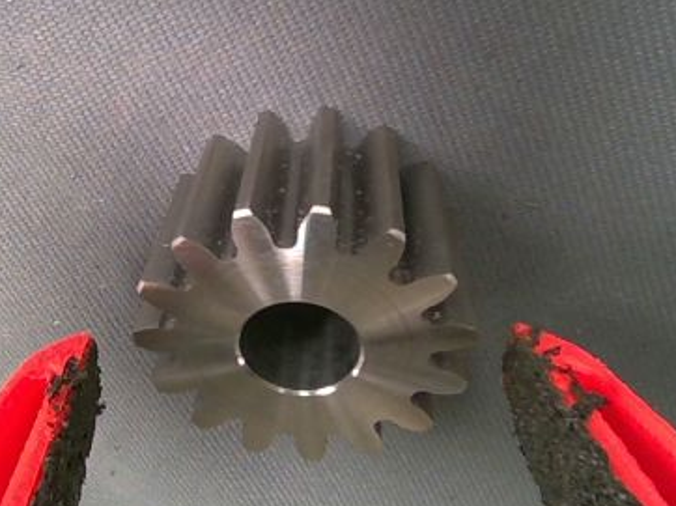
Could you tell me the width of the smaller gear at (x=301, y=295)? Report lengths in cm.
3.6 cm.
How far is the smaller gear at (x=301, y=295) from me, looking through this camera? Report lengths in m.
0.081 m.
